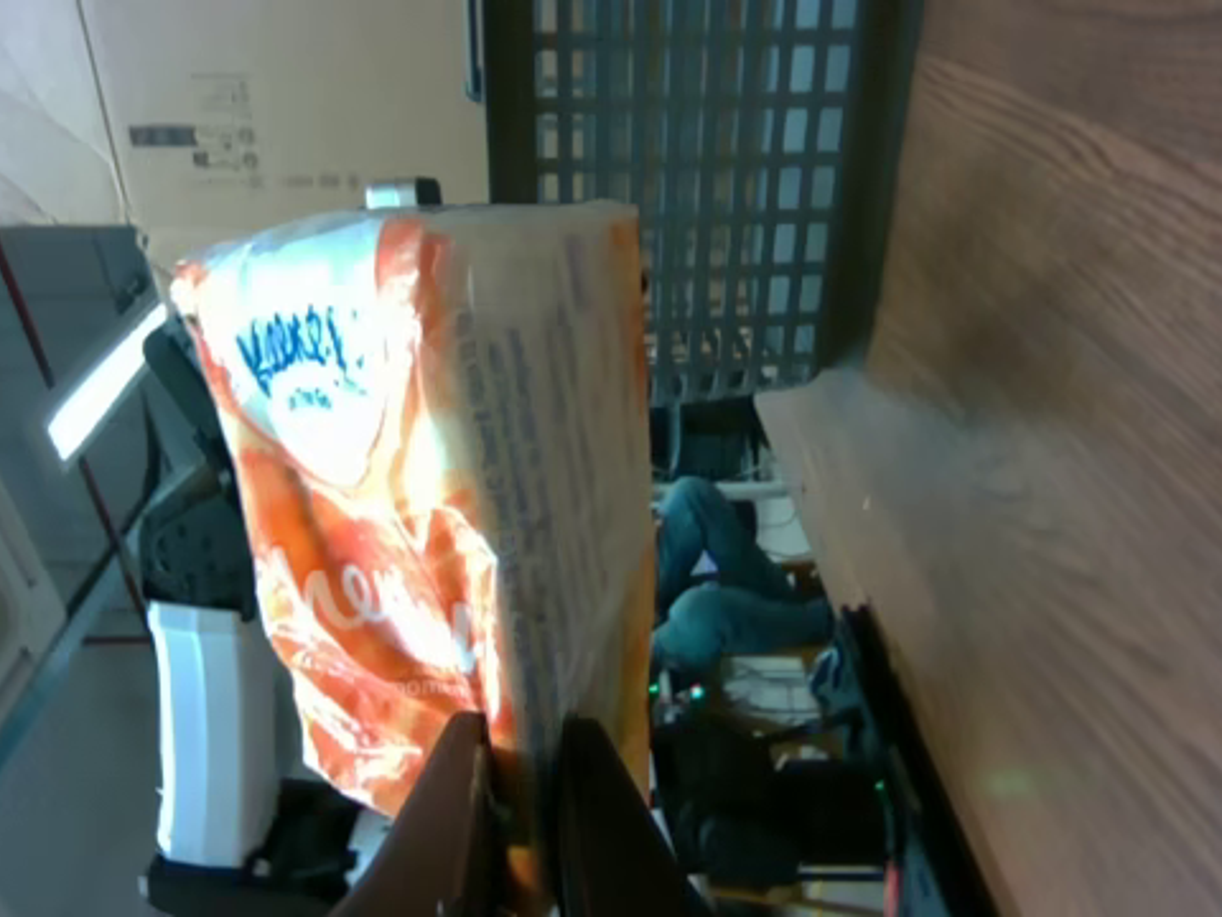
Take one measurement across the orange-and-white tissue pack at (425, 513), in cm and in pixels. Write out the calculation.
Actual size ~ 5.2 cm
Edge pixels: (248, 522), (647, 503)
Size in the image = sqrt((647 - 248)**2 + (522 - 503)**2) = 399 px
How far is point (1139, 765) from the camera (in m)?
0.314
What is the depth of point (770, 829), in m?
0.532
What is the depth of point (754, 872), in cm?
52.1
